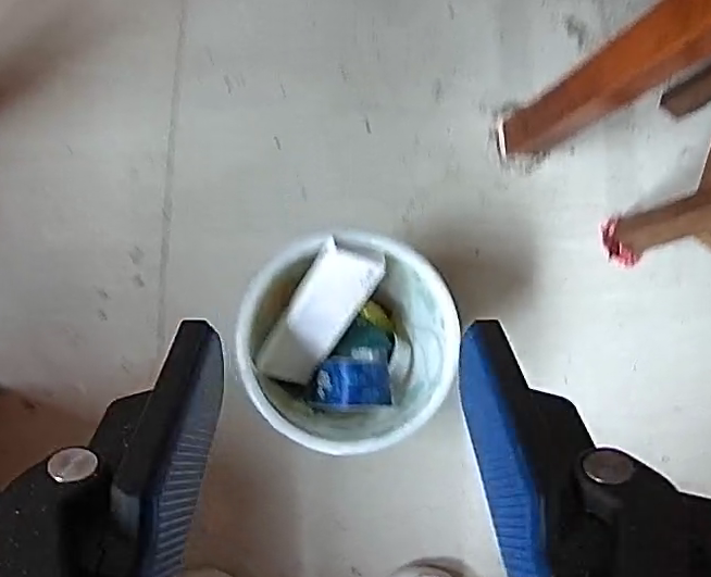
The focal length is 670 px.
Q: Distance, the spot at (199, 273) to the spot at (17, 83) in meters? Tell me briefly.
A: About 0.309 m.
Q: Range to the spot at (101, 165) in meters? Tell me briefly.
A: About 0.687 m from the camera.
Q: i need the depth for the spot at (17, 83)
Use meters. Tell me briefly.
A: Around 0.673 m.
